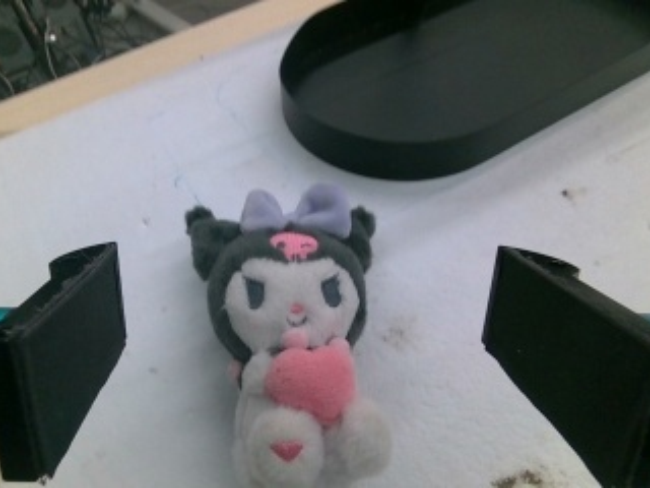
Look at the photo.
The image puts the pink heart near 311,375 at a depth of 13.8 cm.
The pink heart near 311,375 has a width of 2.8 cm.
